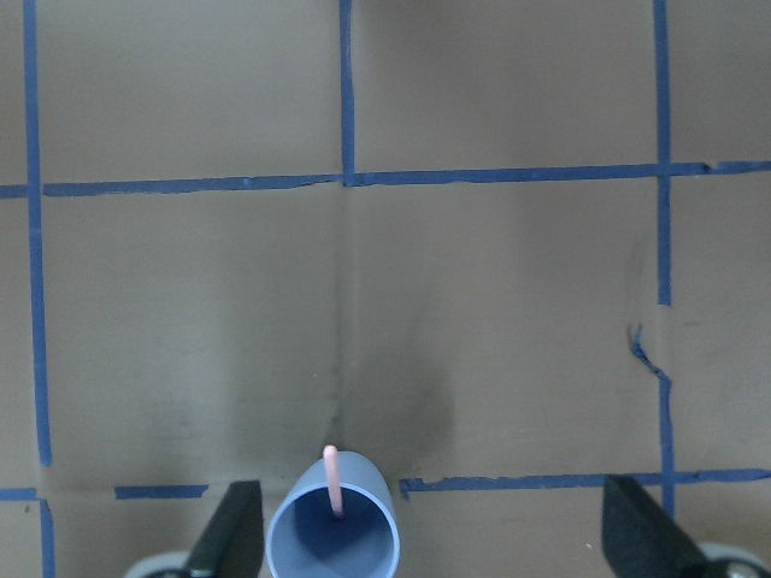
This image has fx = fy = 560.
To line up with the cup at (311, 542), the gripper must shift left.
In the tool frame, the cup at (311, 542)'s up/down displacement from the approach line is 139 mm down.
